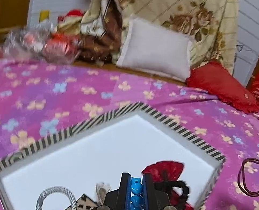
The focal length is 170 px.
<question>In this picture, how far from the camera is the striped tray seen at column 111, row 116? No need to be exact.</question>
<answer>~13 in.</answer>
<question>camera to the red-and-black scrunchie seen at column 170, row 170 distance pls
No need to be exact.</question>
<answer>~9 in.</answer>
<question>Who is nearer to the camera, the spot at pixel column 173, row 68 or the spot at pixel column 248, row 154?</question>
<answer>The spot at pixel column 248, row 154.</answer>
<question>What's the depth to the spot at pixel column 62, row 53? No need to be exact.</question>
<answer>~28 in.</answer>
